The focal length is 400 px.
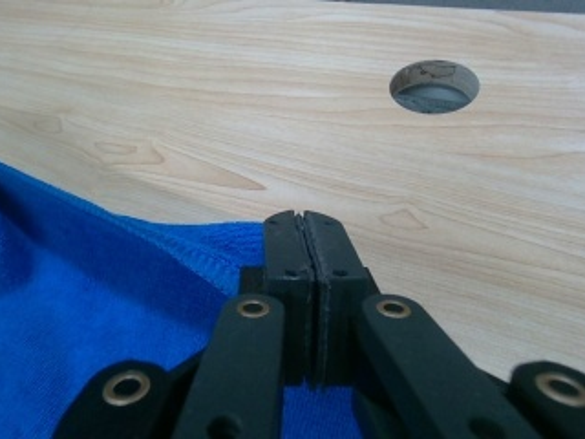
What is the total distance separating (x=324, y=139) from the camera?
23.1 centimetres

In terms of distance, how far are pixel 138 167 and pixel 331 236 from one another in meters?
0.184

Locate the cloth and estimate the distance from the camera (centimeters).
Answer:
(15, 330), 18.5 centimeters

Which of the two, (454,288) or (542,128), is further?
(542,128)

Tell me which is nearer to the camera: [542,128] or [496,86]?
[542,128]

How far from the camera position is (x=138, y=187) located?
0.233 meters

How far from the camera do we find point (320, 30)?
0.296m

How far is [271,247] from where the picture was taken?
9.2cm

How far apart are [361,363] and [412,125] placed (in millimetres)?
183

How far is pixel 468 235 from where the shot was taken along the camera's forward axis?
18.4cm

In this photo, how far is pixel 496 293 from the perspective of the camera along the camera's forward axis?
168 mm

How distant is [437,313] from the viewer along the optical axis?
16.6 centimetres

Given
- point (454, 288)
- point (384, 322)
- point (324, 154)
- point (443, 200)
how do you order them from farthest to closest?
1. point (324, 154)
2. point (443, 200)
3. point (454, 288)
4. point (384, 322)

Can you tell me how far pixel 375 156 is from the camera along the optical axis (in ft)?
0.718

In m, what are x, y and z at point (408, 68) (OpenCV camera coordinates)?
(0.073, -0.096, 0.257)

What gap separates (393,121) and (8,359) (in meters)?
0.233

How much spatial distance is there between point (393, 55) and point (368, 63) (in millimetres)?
17

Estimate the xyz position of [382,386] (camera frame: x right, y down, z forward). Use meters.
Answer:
(0.014, 0.026, 0.062)
